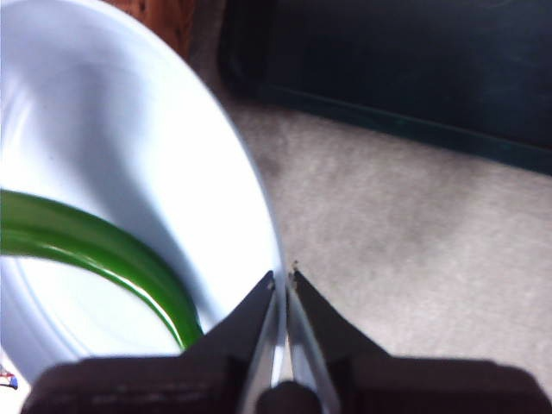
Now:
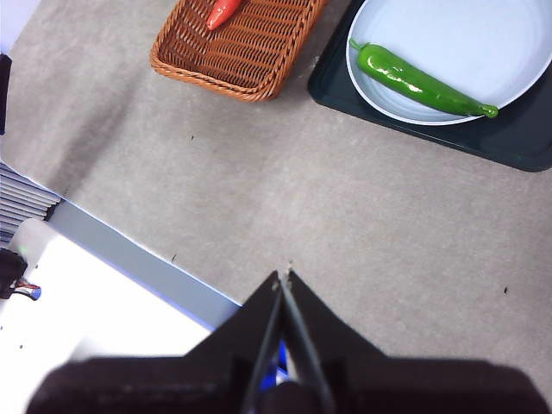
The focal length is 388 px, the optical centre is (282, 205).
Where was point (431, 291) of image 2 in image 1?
out of view
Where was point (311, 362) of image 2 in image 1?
on the gripper
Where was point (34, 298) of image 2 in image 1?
[16, 388]
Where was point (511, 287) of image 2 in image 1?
out of view
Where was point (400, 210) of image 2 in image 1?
[417, 297]
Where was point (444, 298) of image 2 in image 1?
out of view
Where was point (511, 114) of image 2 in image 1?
out of view
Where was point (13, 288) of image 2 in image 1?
out of view
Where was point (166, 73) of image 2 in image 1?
hidden
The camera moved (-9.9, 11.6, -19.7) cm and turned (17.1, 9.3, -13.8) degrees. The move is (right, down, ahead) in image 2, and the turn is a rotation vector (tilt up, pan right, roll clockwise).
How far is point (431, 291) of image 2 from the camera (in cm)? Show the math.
Same point in image 1: out of view, so can't triangulate
Depth by eye: about 35.6 cm
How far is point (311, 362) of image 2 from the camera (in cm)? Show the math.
Same point in image 1: it moves with the camera, so can't triangulate
Depth by eye: about 8.2 cm
